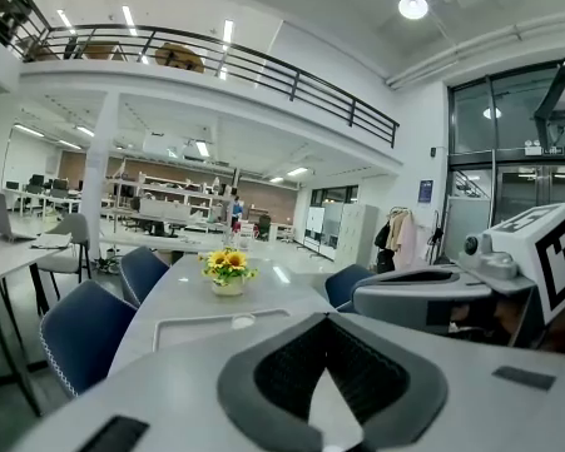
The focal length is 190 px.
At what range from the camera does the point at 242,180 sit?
6.11 metres

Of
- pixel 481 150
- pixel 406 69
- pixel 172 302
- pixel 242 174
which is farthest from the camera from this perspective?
pixel 242 174

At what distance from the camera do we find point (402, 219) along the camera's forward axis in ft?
9.42

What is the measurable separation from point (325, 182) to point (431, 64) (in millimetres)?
4322

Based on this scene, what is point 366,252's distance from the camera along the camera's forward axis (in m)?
4.13

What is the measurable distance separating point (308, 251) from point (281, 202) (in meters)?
1.88

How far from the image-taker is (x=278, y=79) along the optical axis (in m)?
2.82

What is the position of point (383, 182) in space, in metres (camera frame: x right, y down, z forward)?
(2.379, -1.063, 3.989)

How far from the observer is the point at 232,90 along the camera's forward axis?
2394 millimetres

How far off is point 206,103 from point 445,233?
4.56 meters

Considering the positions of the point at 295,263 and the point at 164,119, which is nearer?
the point at 164,119

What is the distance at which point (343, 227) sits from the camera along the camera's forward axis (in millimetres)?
4621

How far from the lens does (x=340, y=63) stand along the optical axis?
10.269 feet

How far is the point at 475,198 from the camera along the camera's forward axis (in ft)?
7.23

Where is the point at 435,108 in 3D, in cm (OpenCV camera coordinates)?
(301.9, -249.2, 268.4)

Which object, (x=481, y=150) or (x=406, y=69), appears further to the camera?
(x=406, y=69)

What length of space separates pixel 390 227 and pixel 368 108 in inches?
102.60

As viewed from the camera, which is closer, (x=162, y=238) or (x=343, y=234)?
(x=162, y=238)

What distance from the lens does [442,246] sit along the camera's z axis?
2.70m

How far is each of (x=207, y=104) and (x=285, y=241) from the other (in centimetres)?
484.8

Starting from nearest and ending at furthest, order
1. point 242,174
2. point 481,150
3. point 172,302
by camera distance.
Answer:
point 172,302, point 481,150, point 242,174

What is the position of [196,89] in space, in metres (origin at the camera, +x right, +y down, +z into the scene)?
(-1.318, -1.909, 2.335)

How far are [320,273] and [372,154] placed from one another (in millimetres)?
2795
